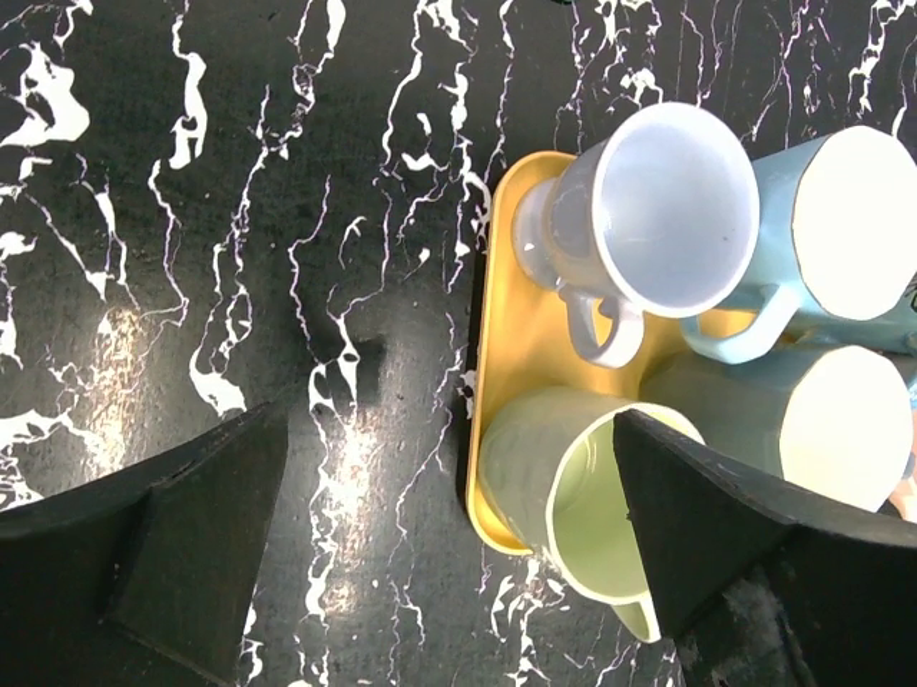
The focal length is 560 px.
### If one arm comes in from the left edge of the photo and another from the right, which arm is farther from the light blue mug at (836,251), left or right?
Left.

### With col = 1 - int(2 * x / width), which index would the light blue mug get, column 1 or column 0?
Column 0.

